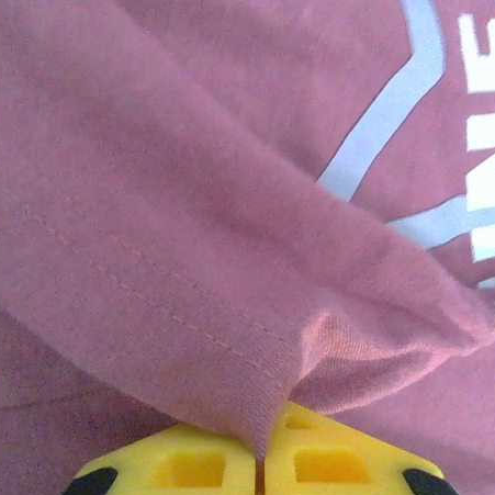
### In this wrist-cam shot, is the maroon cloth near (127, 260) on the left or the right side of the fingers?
left

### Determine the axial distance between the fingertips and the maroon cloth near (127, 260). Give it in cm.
approx. 1.3cm

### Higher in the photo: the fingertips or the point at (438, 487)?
the fingertips

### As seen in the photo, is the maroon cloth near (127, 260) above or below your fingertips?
above

